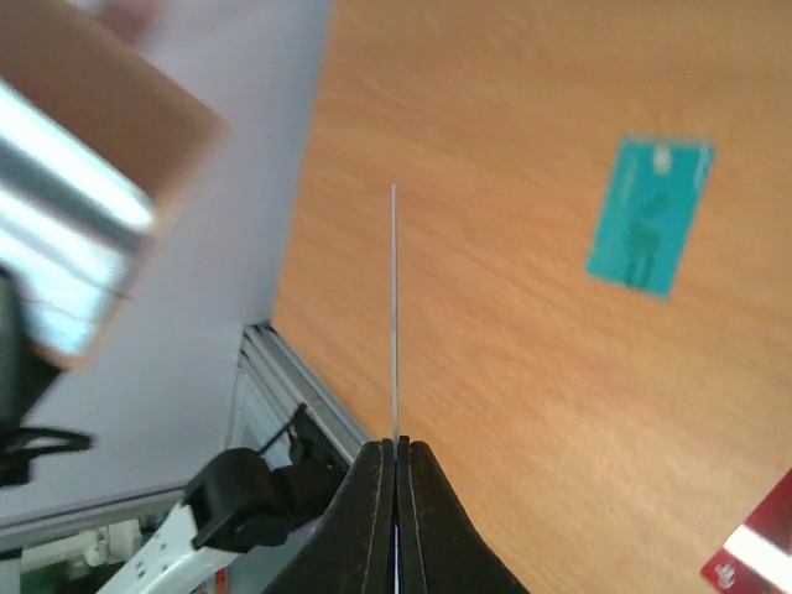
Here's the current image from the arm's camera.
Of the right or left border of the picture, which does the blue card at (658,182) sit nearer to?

right

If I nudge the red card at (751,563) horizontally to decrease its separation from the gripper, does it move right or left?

left

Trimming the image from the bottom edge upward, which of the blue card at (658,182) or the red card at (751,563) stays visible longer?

the blue card

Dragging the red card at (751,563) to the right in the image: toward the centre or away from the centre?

away from the centre

